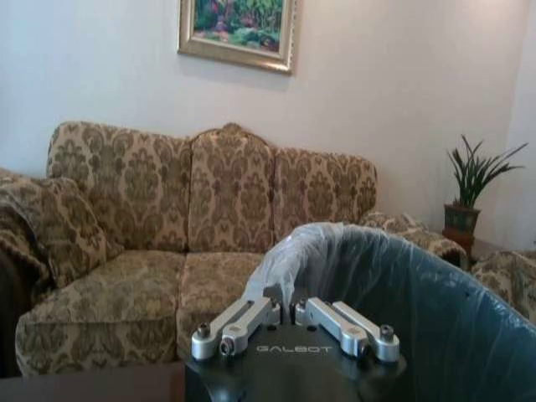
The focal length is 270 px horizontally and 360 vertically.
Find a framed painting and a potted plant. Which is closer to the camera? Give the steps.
Framed painting: at (249, 33), depth ≈ 195.1 cm
Potted plant: at (475, 171), depth ≈ 229.3 cm
Depths: 195.1 < 229.3
Closer to the camera: framed painting
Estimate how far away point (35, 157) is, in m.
1.726
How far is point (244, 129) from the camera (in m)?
2.012
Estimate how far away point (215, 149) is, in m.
1.728
